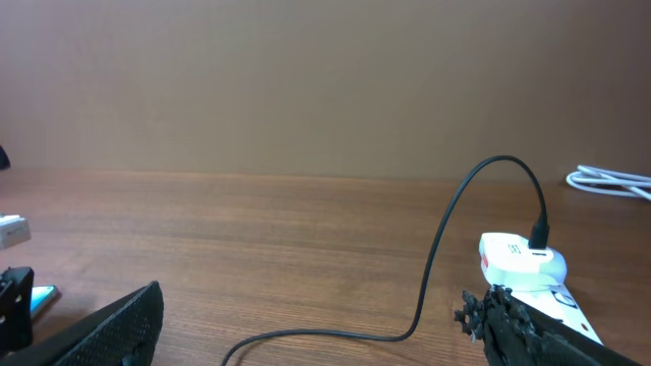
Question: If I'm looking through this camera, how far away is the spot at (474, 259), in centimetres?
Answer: 39.3

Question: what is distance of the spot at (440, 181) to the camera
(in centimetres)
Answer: 59.5

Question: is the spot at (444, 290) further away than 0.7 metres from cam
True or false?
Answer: false

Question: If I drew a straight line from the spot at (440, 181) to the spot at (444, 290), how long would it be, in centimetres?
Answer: 28.4

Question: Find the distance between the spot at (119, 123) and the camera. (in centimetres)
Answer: 67.2

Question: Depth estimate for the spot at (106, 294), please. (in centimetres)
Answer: 36.6

